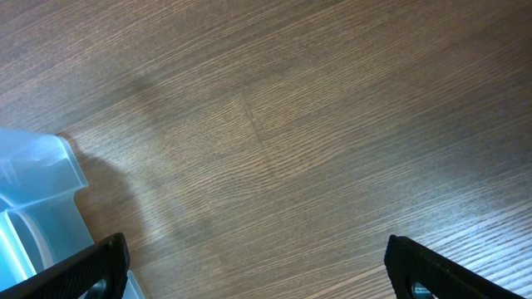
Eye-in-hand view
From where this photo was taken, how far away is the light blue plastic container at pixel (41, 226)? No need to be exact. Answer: 23 centimetres
